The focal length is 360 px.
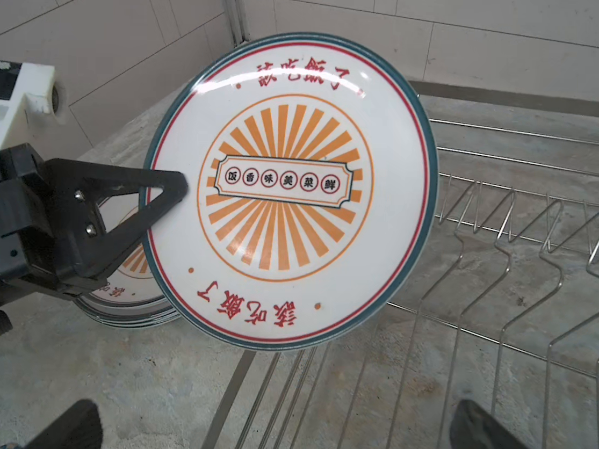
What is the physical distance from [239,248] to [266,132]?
0.234 ft

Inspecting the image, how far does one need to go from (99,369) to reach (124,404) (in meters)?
0.046

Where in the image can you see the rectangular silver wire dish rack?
[578,104]

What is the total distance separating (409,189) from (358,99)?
0.195 ft

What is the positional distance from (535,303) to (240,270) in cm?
27.6

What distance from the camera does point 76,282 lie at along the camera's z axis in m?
0.200

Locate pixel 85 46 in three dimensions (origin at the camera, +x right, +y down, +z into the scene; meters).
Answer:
(-0.348, -0.269, 0.547)

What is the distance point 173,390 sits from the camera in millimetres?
317

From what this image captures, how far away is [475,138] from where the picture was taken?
1.599 feet

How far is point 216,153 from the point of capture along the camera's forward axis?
23.7 centimetres

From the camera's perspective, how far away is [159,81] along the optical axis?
26.60 inches

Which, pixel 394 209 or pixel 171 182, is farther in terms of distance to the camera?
pixel 171 182

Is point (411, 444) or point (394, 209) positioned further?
point (411, 444)

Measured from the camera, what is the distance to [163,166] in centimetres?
23.7

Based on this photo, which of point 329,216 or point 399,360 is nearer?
point 329,216

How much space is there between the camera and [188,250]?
0.733 feet

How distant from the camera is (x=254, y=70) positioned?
0.771 feet

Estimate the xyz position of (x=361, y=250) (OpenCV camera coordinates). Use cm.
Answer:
(3.1, 1.3, 19.7)
